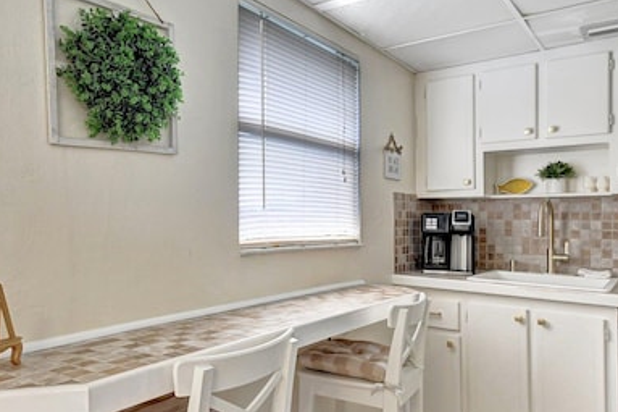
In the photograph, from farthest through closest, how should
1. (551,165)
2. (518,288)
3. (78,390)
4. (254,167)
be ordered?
(551,165), (518,288), (254,167), (78,390)

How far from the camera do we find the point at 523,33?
2.70 m

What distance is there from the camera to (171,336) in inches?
58.8

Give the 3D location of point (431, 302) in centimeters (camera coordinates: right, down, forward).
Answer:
(71, 57, 289)

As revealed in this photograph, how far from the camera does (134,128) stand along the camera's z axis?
5.15ft

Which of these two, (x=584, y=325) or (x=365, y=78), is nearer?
(x=584, y=325)

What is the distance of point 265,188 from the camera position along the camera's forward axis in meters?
2.18

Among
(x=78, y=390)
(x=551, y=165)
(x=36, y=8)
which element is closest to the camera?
(x=78, y=390)

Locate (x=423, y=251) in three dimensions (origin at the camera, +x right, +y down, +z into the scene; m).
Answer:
(0.76, 0.31, 3.32)

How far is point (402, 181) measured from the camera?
3.21 meters

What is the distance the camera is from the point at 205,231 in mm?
1858

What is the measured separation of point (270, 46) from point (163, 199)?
91 centimetres

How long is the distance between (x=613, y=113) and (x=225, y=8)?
2.08m

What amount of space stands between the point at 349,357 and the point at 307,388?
0.75 feet

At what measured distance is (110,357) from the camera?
1.25 meters

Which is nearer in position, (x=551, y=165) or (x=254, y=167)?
(x=254, y=167)

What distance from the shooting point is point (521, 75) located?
2999 millimetres

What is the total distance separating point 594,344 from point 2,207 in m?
2.48

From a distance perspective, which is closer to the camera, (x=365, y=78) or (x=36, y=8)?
(x=36, y=8)

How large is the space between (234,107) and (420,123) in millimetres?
1713

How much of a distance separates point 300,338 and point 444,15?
1737mm

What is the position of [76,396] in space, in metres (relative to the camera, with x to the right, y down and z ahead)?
(-0.48, 0.39, 1.00)

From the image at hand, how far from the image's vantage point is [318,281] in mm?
2428
